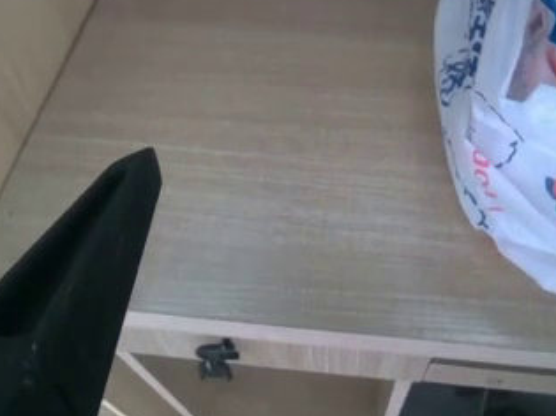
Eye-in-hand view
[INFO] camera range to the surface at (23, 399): 79 mm
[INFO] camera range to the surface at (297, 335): 363 mm
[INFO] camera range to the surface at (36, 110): 458 mm
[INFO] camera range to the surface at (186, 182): 418 mm
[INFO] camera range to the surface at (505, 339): 342 mm
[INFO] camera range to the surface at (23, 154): 440 mm
